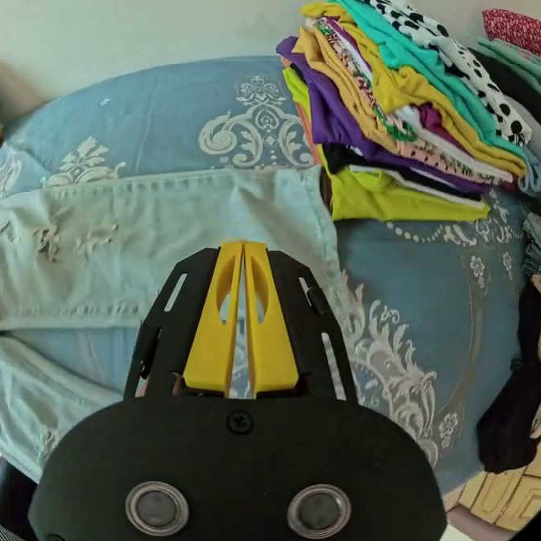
Compute the depth of the pants located at column 118, row 235 in camera coordinates. Give it in mm. Return JSON.
=> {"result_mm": 287}
How far is the surface at column 338, row 185 from where the picture was taken? Give it in mm. Return JSON.
=> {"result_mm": 265}
I want to know how far the surface at column 228, row 421 is from the camera. Give it in mm. Return JSON.
=> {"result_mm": 48}
Find the depth of the surface at column 154, row 427. Give it in mm. Return JSON.
=> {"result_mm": 42}
